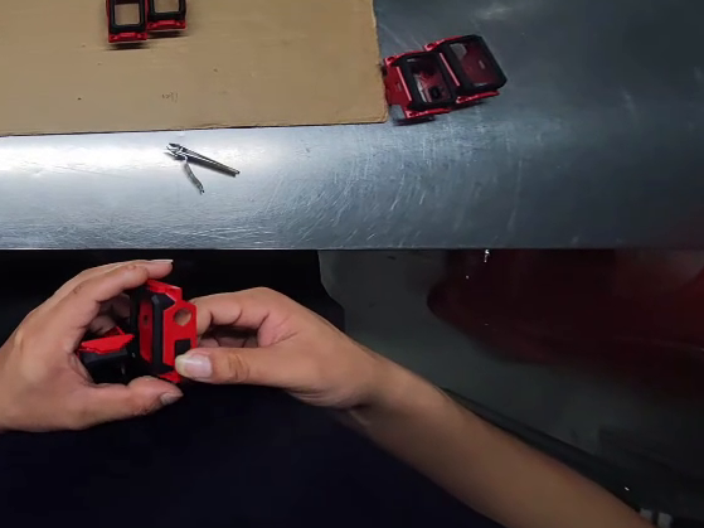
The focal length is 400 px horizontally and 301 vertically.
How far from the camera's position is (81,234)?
0.872 feet

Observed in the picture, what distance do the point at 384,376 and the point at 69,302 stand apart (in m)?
0.170

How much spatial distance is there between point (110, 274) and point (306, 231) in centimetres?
17.9

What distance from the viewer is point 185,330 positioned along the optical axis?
0.705ft

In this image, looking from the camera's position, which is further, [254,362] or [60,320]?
[254,362]

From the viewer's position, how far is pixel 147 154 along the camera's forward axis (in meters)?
0.282

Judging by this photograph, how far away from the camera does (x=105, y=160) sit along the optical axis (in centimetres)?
26.6

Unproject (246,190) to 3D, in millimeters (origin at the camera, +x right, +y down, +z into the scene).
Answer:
(-61, -70, 321)

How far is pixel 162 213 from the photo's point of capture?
0.293 meters

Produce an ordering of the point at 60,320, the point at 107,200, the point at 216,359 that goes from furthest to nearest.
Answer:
the point at 107,200
the point at 216,359
the point at 60,320

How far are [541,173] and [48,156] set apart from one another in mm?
366

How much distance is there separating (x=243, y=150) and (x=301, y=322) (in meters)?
0.172

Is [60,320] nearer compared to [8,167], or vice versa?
[60,320]

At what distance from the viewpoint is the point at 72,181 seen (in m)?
0.257

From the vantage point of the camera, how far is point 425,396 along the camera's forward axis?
29.8 centimetres

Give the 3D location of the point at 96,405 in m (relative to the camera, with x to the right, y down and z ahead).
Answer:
(-0.111, 0.101, 0.191)

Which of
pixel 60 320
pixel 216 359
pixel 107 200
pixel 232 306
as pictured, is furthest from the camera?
pixel 107 200

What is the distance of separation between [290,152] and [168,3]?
0.192 metres

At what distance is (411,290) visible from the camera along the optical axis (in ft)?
4.605

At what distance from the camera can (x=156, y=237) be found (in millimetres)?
293

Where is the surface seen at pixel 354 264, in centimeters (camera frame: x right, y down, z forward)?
(1.7, 0.5, 134.4)

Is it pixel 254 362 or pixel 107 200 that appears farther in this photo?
pixel 107 200

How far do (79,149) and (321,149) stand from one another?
0.612 feet
